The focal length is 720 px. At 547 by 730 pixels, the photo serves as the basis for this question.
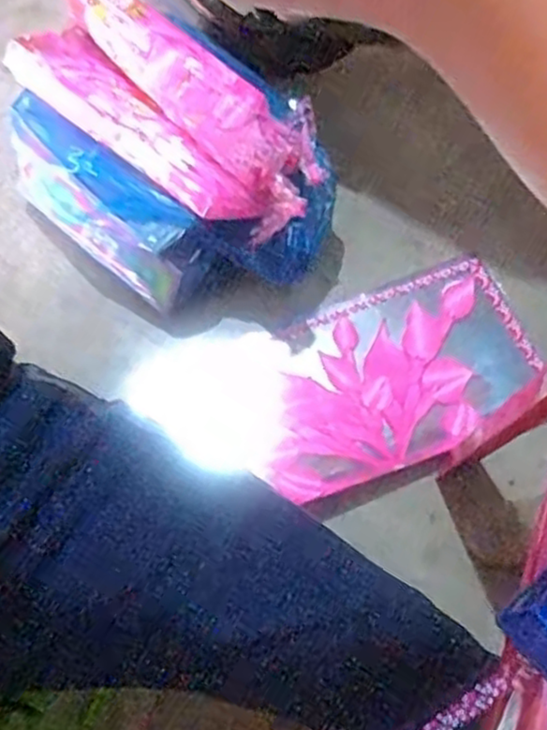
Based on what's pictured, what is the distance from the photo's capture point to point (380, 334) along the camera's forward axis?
39.65 inches

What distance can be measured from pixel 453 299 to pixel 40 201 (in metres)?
0.606

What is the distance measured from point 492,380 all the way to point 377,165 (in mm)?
369

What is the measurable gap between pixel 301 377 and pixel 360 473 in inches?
6.28

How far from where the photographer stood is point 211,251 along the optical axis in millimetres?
921

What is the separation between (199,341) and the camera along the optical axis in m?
1.000

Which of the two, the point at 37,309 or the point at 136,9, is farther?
the point at 37,309

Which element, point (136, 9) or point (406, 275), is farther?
point (406, 275)

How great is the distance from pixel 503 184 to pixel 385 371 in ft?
1.008

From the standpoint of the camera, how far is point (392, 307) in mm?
1024

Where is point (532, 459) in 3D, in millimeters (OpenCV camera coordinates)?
(328, 120, 904)

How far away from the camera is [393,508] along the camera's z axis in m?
0.886

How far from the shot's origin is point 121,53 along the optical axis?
914 millimetres

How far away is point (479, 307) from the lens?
1024 millimetres

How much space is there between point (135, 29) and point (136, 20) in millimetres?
10

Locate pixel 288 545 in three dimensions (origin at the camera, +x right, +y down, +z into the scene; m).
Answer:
(0.012, 0.148, 0.582)

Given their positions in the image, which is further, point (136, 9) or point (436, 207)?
point (436, 207)

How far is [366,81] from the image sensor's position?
1042mm

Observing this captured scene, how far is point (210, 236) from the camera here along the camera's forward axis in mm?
920

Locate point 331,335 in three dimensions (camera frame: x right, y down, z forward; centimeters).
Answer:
(8.0, -4.0, 100.2)

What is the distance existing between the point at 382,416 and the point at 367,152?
1.345 feet
